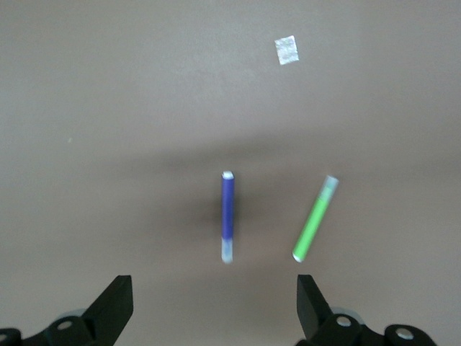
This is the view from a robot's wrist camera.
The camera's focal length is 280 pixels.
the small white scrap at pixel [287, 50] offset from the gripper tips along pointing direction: 20cm
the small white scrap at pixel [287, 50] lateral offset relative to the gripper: 8cm right
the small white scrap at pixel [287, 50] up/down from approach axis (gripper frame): 20cm up
